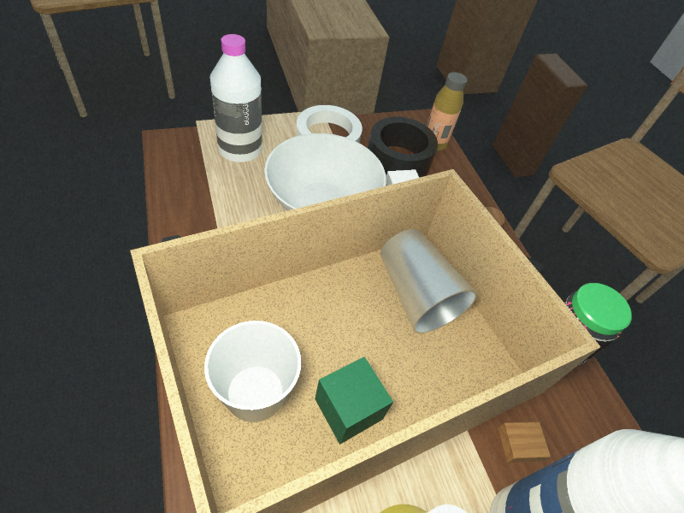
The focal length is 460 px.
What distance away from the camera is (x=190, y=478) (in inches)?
13.06

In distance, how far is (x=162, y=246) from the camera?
450 millimetres

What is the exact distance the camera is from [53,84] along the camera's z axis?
207.9cm

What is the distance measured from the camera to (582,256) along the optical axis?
1.840m

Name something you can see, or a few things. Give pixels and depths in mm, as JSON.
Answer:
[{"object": "bottle", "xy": [447, 109], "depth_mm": 719}, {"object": "cup", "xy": [425, 281], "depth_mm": 515}, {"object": "block", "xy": [523, 442], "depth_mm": 480}]

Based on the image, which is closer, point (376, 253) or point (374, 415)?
point (374, 415)

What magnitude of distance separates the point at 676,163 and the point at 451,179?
2.342 meters

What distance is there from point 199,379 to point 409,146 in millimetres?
495

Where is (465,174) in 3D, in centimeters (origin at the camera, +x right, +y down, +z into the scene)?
(20.2, -13.3, 75.5)

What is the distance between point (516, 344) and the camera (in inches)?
21.34

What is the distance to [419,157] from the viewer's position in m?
0.692

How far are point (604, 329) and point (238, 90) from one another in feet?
1.727

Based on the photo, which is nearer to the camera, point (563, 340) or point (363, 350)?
point (563, 340)

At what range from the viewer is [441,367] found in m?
0.538

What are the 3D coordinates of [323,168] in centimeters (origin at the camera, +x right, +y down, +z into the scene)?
(-2.8, -13.3, 70.1)

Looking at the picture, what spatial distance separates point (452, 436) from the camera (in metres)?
0.483

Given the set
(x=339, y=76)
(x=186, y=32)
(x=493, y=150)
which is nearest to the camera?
(x=339, y=76)

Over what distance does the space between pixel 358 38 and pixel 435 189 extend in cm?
150.9
